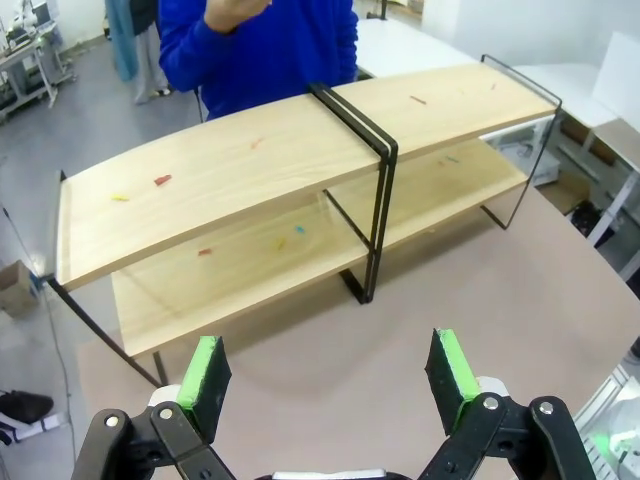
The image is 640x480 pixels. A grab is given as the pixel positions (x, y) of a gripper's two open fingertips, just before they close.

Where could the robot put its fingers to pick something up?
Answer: [[41, 241], [64, 230]]

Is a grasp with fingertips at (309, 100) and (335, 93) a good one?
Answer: No

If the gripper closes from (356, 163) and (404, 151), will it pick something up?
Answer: No

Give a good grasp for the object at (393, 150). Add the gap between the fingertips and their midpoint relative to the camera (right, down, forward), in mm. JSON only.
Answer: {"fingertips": [[328, 127], [374, 116]], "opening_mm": 69, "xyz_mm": [41, -164, 462]}

